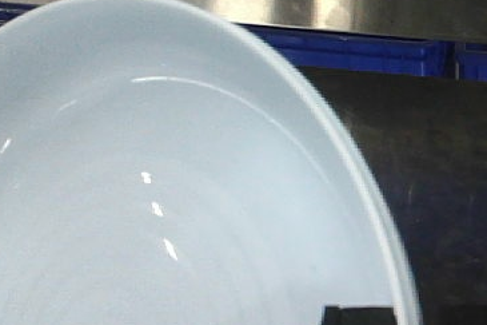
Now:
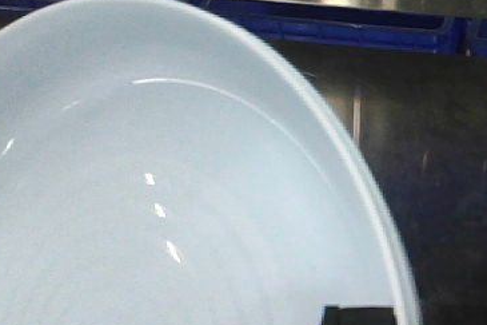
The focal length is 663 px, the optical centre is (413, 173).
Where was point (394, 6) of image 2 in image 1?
[374, 29]
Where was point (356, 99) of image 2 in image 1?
hidden
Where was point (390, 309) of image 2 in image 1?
on the gripper
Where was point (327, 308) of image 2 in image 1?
on the gripper
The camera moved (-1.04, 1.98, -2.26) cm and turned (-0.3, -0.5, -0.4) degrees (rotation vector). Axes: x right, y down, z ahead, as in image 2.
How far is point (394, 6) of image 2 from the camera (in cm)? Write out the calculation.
Match in image 1: (374, 29)
Lens distortion: small
With the camera's turn undone = (374, 29) rotated by (0.3, 0.5, 0.4) degrees = (381, 25)
Parallax in y = 25 - 6 = 19 px
Pixels from centre = 25 - 173 = -148 px
Depth = (focal length · move down - pixels from centre · move ahead) / parallax = (663 · 1.98 - (-148) · (-2.26)) / 19 = (1312.74 - 334.48) / 19 = 978.26 / 19 = 51.5 cm
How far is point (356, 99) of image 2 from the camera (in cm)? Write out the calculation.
Match in image 1: hidden, so can't triangulate
Depth ≈ 51.1 cm
